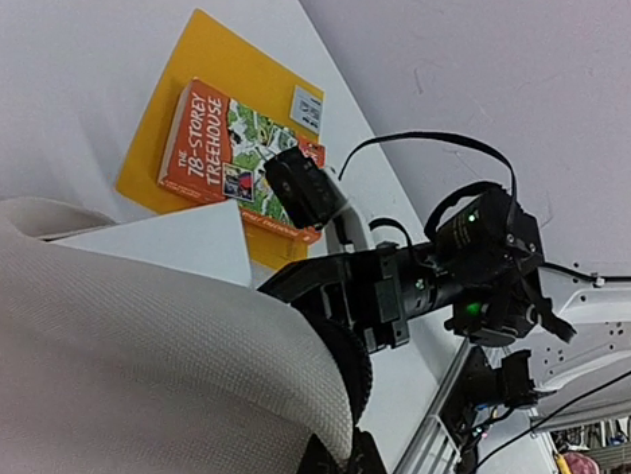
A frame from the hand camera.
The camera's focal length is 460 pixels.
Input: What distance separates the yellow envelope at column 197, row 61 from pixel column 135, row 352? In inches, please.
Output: Approx. 19.7 inches
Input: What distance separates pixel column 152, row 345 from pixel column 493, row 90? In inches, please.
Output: Approx. 28.4 inches
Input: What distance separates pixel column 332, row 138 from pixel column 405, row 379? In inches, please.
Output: Approx. 14.9 inches
